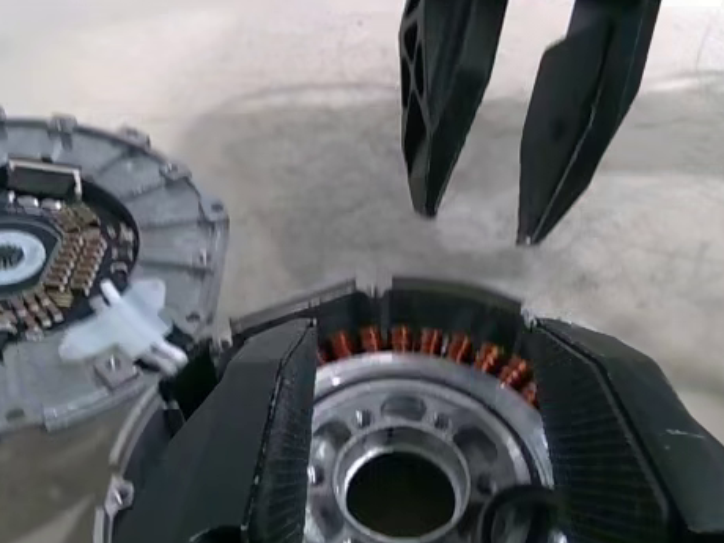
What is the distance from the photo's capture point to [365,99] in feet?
0.854

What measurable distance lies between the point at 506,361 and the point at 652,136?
0.158 meters

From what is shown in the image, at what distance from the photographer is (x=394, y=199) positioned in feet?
0.670

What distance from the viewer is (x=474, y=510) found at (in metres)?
0.111

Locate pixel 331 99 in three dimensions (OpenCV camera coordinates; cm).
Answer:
(-1.3, -7.1, 26.0)

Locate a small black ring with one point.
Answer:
(528, 537)

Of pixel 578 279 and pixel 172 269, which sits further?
pixel 578 279

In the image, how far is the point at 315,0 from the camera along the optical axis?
0.362m

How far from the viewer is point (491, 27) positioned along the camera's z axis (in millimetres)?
122

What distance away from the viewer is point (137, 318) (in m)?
0.108

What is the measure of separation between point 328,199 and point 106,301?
0.102m

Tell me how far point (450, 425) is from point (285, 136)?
0.484 ft

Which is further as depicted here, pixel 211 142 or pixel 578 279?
pixel 211 142

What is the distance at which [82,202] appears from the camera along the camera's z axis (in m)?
0.135

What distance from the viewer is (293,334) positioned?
0.372 feet

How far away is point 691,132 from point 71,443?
0.787 ft

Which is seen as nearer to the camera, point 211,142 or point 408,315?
point 408,315

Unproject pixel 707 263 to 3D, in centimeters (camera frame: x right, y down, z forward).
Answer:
(10.2, -0.2, 18.0)
